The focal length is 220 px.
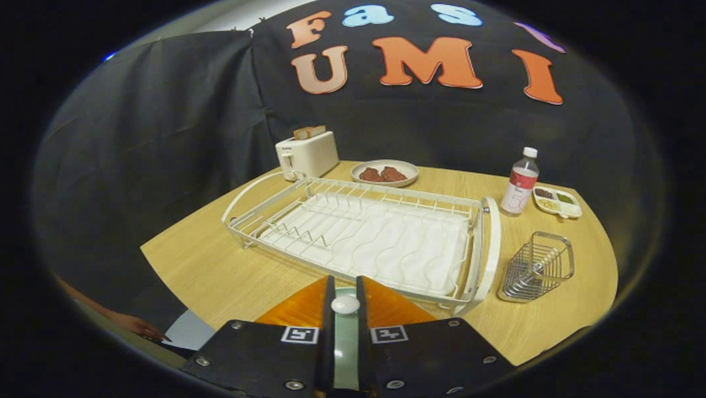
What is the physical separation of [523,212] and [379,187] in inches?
13.89

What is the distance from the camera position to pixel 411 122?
0.661 m

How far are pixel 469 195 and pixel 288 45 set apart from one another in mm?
936

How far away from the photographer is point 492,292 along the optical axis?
251 mm

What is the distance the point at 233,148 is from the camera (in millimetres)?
928

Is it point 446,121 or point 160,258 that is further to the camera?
point 446,121

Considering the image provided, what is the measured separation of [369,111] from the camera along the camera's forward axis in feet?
2.328

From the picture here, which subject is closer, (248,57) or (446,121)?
(446,121)

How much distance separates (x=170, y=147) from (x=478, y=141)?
1184mm

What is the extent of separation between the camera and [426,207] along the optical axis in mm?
453

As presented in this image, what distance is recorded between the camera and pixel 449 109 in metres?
0.576

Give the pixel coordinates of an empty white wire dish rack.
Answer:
(366, 236)

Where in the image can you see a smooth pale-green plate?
(345,343)

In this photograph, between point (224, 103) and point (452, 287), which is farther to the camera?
point (224, 103)

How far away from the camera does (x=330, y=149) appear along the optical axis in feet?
2.243

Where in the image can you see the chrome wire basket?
[537,266]

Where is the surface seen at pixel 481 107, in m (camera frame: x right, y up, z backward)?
(0.392, 0.318, -0.519)

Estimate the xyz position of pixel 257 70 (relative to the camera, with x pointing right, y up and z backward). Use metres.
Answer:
(-0.448, 0.724, -0.809)

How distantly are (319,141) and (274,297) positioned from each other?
0.505 m

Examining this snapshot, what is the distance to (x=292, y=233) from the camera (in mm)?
428
